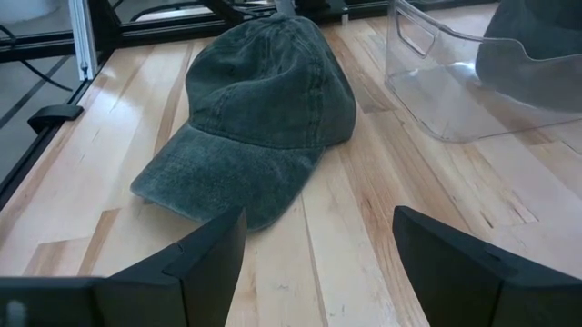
<question>Is the straight-line distance from the robot's fingertips to the hat at column 271, row 100 at most 0.4 m?</question>
<answer>yes</answer>
<question>Which direction in the image, down or up, should the hat at column 271, row 100 be moved toward the brim at column 211, row 173?</question>
<answer>down</answer>
<question>Tell me: right or left, which direction moves the gripper away from the brim at column 211, row 173?</question>
<answer>right</answer>
<question>Can you tell me whether moving the gripper 0.086 m forward would leave its fingertips short of the brim at column 211, row 173?</question>
<answer>yes</answer>
